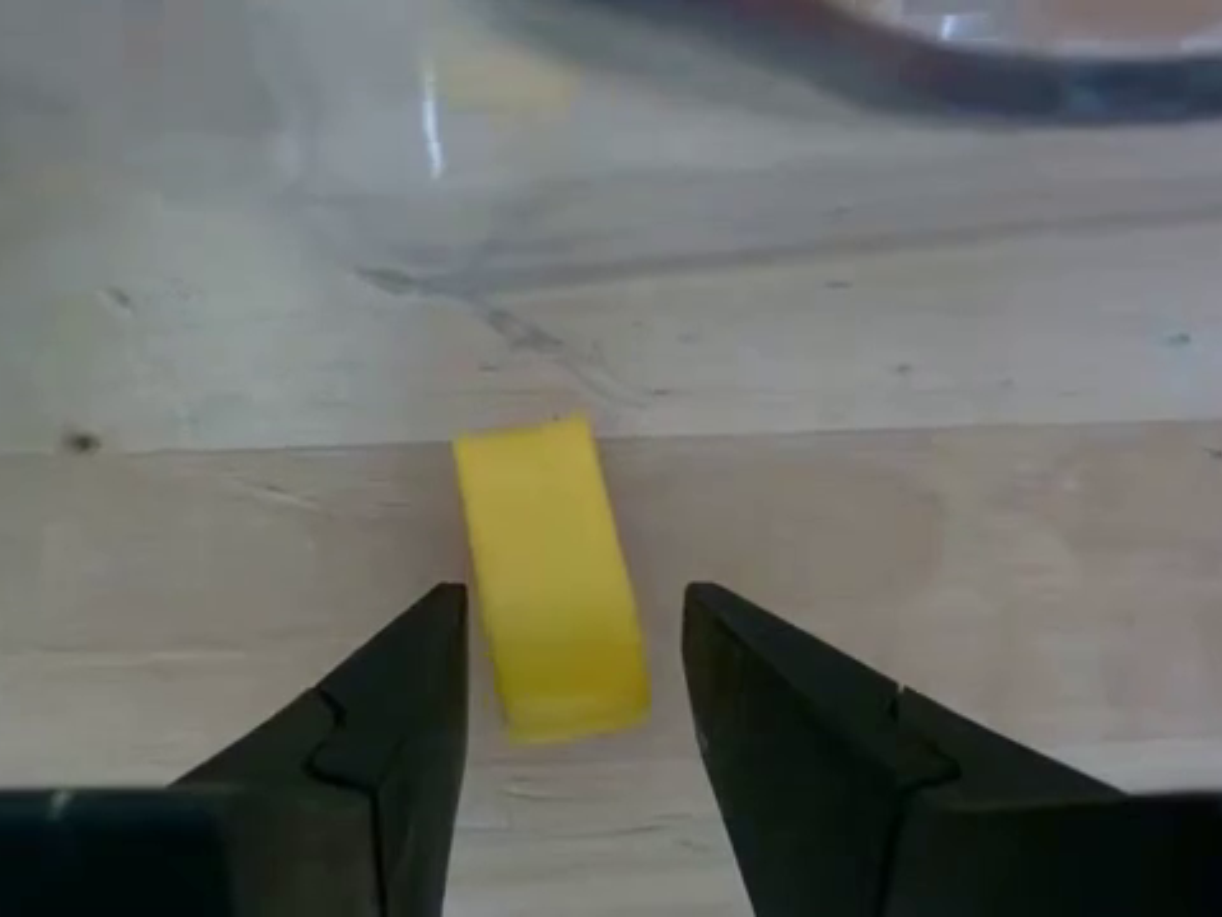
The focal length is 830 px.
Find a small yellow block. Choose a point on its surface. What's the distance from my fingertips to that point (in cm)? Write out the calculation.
Where the fingertips would meet: pixel (571, 611), depth ≈ 11.0 cm
Small yellow block: pixel (548, 559), depth ≈ 9.9 cm
Forward = object depth − fingertip depth = 9.9 − 11.0 = -1.1 cm
Right of the fingertips ≈ -0.4 cm
Down from the fingertips ≈ -0.8 cm
Total distance = √(forward² + right² + down²) = √((-1.1)² + (-0.4)² + (-0.8)²) = 1.4 cm
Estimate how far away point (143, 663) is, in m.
0.117
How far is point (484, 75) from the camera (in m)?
0.111
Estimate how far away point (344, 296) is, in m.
0.113
